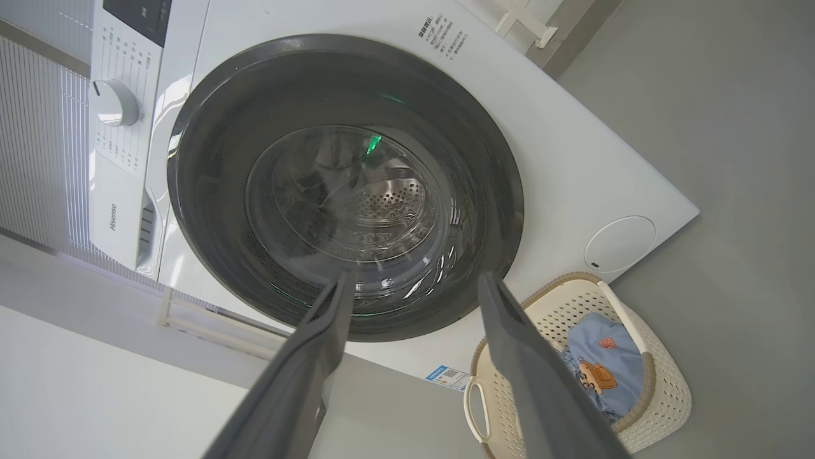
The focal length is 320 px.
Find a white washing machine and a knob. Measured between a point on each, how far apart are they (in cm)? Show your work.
White washing machine: at (332, 136), depth ≈ 41.0 cm
Knob: at (117, 107), depth ≈ 36.2 cm
Difference in the image plane ≈ 24.6 cm
Depth difference = 41.0 - 36.2 = 4.8 cm
Straight-line distance = √(difference in the image plane² + depth difference²) = √(24.6² + 4.8²) = 25.1 cm
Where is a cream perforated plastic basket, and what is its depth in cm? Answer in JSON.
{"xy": [575, 295], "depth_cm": 49.0}
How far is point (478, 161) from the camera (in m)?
0.37
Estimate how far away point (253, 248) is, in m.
0.49
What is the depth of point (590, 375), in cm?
42.7
